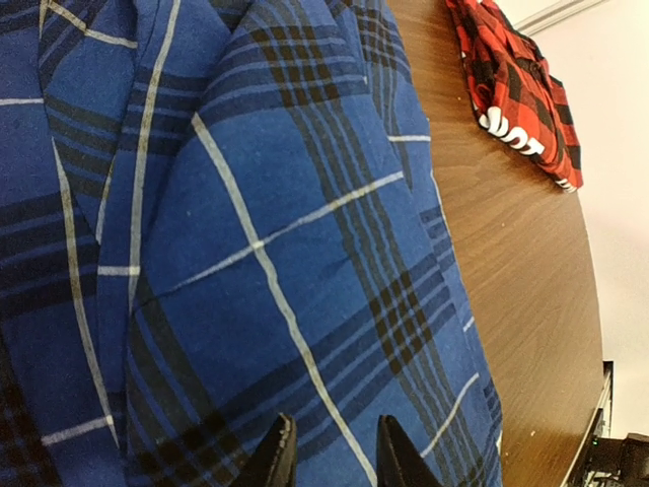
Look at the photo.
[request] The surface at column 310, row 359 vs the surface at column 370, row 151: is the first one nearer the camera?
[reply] yes
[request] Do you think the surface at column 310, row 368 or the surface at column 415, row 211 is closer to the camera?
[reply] the surface at column 310, row 368
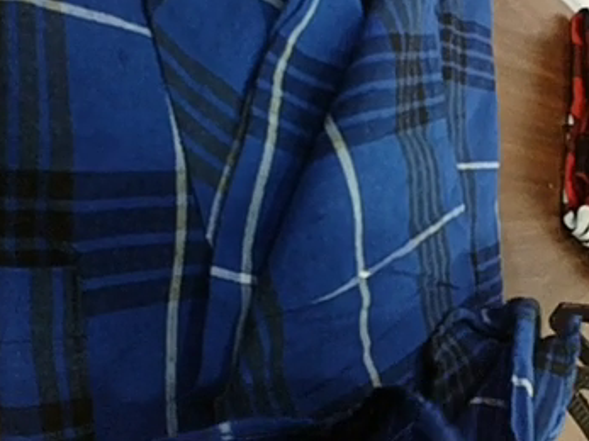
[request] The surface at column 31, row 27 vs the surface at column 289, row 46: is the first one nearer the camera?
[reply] yes
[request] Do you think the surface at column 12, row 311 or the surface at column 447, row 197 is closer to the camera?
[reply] the surface at column 12, row 311
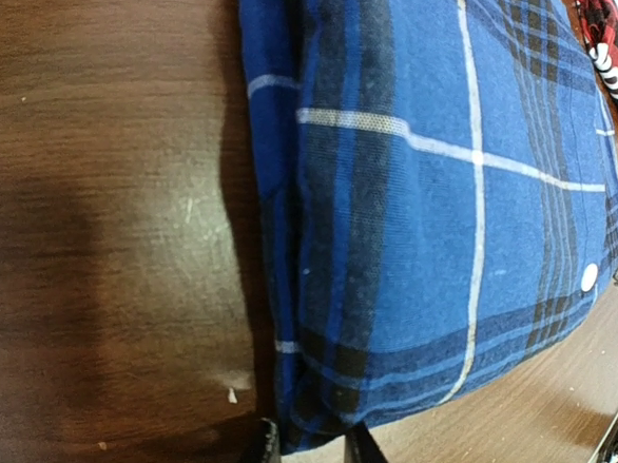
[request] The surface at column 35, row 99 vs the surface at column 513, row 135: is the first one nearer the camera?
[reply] yes
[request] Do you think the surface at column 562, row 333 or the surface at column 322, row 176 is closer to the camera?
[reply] the surface at column 322, row 176
